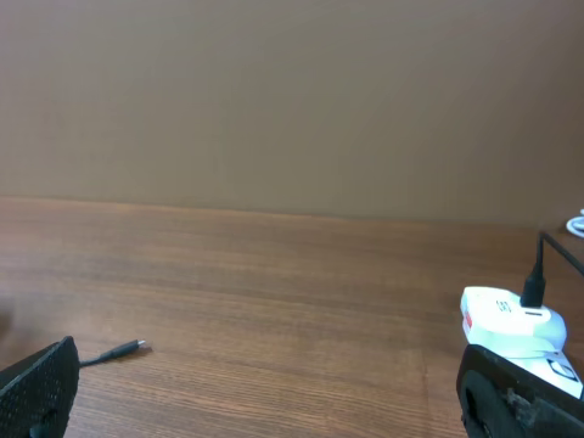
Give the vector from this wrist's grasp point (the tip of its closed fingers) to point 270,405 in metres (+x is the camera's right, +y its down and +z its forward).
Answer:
(-0.011, 0.111, 0.212)

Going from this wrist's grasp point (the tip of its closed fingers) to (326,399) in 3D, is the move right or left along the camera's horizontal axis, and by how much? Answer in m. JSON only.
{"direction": "right", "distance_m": 0.033}

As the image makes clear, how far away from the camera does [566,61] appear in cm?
50.8

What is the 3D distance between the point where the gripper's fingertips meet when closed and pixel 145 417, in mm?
253

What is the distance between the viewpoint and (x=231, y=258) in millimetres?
512

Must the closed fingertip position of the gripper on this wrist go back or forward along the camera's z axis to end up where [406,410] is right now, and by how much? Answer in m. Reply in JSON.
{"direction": "forward", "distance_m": 0.211}

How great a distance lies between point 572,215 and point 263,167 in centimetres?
45.7

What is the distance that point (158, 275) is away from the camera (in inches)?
18.64

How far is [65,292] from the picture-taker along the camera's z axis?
43.7cm

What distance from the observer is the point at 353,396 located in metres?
0.317

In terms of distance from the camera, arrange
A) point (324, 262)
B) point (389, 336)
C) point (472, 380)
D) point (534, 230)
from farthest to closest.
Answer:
point (534, 230), point (324, 262), point (389, 336), point (472, 380)

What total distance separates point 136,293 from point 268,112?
31.7cm

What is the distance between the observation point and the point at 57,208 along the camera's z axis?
25.97 inches

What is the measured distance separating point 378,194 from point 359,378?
340mm

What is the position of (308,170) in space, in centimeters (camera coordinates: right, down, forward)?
(2.4, -7.4, 61.5)

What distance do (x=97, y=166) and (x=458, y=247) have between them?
586mm

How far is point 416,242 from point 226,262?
262 millimetres

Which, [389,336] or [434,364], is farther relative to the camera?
[389,336]

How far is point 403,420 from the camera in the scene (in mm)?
298

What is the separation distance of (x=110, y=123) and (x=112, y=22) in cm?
15.2

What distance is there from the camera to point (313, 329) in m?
0.389

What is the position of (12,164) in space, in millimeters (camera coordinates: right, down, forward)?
(-511, -99, 687)

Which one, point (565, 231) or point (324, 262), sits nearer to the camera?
point (324, 262)

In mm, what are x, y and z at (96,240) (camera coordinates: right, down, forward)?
(-284, 31, 557)

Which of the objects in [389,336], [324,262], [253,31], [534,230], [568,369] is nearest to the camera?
[568,369]

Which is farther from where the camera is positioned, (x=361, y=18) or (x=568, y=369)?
(x=361, y=18)

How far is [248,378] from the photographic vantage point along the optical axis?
0.330 metres
